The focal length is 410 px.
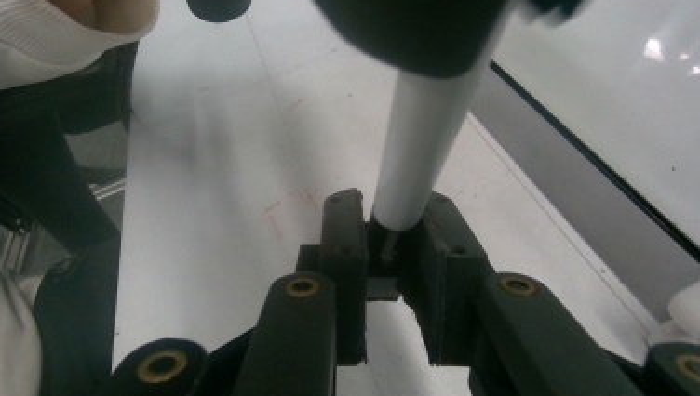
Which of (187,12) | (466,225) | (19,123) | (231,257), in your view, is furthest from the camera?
(187,12)

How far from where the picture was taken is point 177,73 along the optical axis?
0.320m

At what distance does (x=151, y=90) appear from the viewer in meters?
0.315

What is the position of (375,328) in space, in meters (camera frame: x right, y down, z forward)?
(0.010, 0.053, 0.163)

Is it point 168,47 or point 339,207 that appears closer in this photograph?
point 339,207

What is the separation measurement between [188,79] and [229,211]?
0.483 ft

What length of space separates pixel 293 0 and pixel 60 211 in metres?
0.315

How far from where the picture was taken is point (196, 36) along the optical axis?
1.143 feet

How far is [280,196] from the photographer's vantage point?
0.217 metres

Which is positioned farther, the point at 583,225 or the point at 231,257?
the point at 231,257

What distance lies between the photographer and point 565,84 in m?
0.161

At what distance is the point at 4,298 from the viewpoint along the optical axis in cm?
29.3

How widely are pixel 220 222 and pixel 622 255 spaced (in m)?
0.185

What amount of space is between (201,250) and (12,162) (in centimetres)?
27.0

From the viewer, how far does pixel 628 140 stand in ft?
0.457

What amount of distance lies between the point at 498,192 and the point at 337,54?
157mm

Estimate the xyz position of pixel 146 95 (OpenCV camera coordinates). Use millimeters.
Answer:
(-158, -79, 312)

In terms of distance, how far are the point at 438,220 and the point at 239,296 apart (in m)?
0.128

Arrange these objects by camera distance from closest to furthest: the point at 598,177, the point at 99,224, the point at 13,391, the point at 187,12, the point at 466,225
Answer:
the point at 466,225, the point at 598,177, the point at 13,391, the point at 187,12, the point at 99,224

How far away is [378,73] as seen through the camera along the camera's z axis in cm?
25.9

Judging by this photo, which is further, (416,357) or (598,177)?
(598,177)

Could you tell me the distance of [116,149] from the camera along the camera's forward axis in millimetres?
1647

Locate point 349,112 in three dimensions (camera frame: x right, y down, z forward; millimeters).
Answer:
(0, -51, 244)
